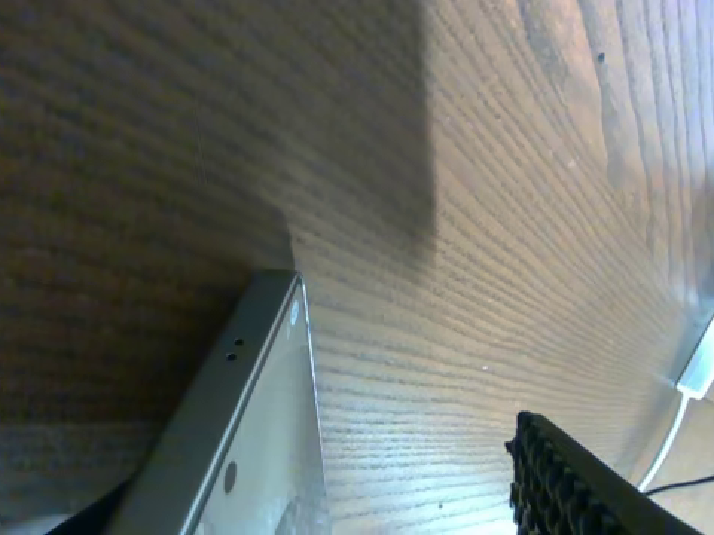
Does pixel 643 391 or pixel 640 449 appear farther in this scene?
pixel 640 449

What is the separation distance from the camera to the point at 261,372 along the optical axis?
7.3cm

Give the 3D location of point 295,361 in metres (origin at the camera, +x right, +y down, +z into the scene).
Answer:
(-0.011, 0.017, 0.089)

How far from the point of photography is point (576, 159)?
154 mm

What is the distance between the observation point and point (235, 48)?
0.070 m

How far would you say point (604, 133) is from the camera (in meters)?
0.161

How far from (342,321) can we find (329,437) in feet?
0.114

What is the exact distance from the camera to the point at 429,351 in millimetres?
139

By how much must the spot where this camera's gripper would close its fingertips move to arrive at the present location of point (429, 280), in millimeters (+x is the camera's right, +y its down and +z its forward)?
(14, -31, 30)

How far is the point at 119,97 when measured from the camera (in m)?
0.064

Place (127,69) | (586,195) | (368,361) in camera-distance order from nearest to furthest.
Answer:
(127,69) → (368,361) → (586,195)

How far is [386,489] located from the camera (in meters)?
0.155

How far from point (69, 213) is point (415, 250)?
7.3 cm

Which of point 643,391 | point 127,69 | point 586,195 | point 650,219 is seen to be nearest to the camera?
point 127,69

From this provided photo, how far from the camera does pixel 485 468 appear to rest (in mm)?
211

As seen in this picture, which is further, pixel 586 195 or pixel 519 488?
pixel 586 195

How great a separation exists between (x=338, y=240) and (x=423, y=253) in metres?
0.029

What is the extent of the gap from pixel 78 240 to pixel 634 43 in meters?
0.167

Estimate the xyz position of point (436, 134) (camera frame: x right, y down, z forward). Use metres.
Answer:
(0.018, -0.029, 0.105)

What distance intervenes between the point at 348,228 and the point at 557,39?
0.077 m

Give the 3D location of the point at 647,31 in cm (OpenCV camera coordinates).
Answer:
(9.6, -7.8, 15.3)

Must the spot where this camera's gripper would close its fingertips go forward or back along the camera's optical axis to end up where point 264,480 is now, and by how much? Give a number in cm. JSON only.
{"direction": "back", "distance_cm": 1.9}

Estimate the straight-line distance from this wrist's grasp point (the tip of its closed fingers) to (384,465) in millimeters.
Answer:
61

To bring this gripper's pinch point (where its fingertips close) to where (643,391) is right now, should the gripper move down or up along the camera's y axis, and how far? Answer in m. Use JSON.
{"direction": "down", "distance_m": 0.076}

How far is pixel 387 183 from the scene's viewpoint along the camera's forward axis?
101mm

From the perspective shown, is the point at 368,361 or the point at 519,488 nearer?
the point at 519,488

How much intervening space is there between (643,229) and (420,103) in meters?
0.185
